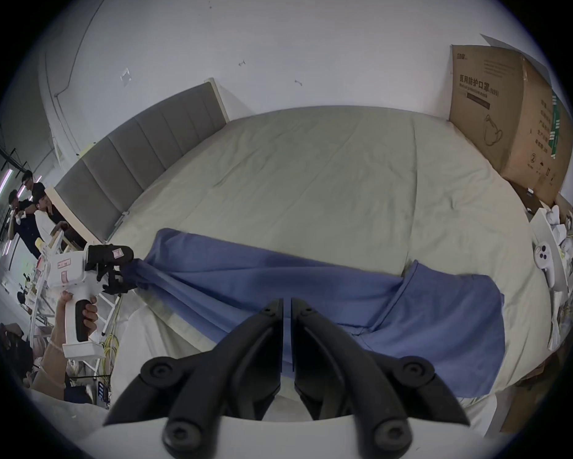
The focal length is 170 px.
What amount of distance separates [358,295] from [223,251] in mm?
209

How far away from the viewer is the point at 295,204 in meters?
0.34

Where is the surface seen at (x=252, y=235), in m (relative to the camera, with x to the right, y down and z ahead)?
(-0.061, 0.012, 0.310)

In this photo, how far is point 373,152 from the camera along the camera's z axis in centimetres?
41.0

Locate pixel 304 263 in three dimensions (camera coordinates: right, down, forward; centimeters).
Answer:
(2.5, 4.9, 24.6)

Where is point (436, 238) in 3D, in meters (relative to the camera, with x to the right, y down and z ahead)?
(0.251, 0.015, 0.222)

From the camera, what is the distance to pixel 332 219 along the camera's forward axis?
0.967ft

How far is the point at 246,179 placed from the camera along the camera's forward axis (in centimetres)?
43.9

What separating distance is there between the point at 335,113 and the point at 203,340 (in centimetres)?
94.9

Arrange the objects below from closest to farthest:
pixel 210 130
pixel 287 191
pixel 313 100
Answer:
pixel 287 191, pixel 313 100, pixel 210 130

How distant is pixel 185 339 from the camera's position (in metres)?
0.21

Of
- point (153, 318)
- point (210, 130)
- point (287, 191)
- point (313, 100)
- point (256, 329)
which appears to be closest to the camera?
point (256, 329)

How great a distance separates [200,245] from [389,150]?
1.734ft

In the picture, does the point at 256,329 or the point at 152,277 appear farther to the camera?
the point at 152,277

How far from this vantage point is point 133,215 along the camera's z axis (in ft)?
1.67

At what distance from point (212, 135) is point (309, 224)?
1059mm

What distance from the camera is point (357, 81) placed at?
67.8 centimetres

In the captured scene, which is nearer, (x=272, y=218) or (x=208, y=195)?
(x=272, y=218)

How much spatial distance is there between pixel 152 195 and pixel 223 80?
0.94 metres

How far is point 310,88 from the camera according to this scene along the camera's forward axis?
79.9 cm

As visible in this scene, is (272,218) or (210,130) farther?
(210,130)

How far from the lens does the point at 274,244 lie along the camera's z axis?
0.946ft

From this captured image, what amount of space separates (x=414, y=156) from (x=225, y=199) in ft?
1.71
